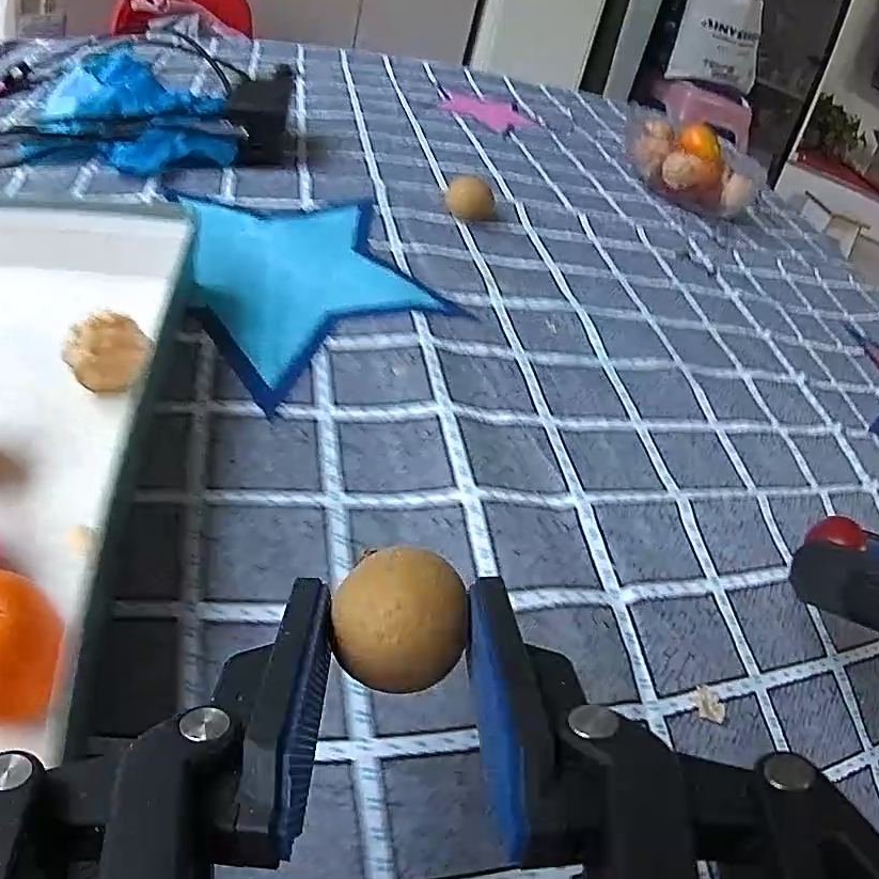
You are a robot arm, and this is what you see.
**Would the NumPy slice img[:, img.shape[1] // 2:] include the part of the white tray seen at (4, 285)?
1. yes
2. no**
2

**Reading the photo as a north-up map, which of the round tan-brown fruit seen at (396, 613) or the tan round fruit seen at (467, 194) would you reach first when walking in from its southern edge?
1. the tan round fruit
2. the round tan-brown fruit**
2

